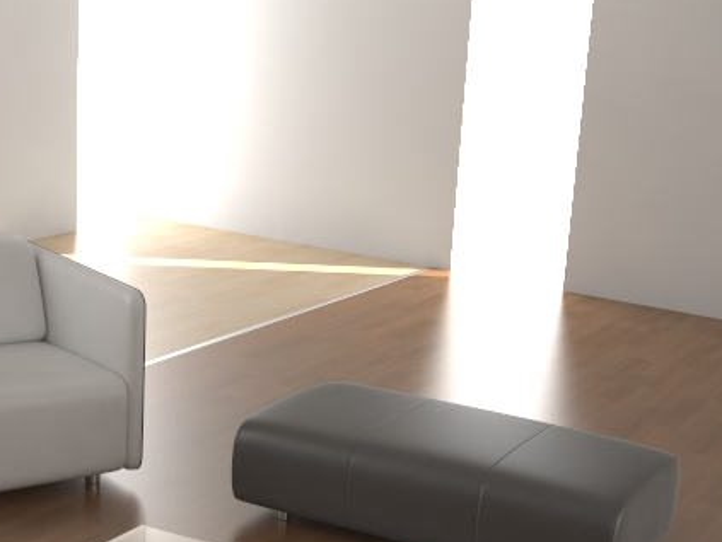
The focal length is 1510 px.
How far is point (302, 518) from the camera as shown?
15.9 ft

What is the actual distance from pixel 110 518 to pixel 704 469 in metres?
2.22

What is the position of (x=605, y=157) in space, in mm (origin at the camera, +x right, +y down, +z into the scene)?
(1332, -621, 8253)

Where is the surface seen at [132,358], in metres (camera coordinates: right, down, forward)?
(-0.73, 0.29, 4.95)

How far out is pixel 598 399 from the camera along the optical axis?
6401 millimetres

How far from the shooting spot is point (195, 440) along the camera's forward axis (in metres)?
5.55

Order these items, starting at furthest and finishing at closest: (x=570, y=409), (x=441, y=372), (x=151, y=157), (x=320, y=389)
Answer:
(x=151, y=157), (x=441, y=372), (x=570, y=409), (x=320, y=389)

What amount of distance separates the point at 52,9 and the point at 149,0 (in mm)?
928

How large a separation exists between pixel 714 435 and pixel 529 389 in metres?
0.87

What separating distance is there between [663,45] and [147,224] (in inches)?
133

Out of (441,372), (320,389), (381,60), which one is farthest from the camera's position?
(381,60)

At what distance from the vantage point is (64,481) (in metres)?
5.07

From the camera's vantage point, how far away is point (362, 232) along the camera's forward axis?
9.04m

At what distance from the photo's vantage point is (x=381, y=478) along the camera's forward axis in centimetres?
453

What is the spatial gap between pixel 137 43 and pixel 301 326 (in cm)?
302

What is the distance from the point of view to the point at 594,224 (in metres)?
8.34

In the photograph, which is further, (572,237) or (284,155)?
(284,155)

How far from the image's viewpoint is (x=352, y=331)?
7.27m

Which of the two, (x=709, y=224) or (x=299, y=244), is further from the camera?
(x=299, y=244)

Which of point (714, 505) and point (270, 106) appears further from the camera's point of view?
point (270, 106)

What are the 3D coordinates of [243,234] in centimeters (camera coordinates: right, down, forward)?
(-71, -22, 942)

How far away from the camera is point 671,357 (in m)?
7.19

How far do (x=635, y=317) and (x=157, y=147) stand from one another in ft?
10.9
